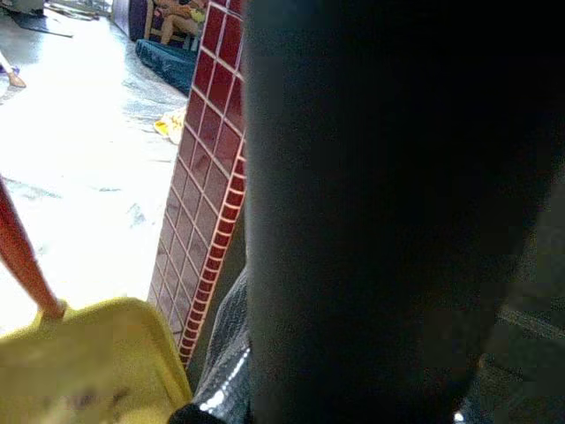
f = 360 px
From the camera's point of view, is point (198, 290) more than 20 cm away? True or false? True.
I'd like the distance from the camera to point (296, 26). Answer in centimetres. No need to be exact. 5 cm.
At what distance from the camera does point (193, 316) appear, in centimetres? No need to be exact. 53 cm.
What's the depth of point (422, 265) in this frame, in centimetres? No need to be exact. 5 cm.
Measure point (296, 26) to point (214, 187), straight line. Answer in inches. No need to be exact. 16 in.
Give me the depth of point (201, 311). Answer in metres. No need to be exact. 0.52 m.
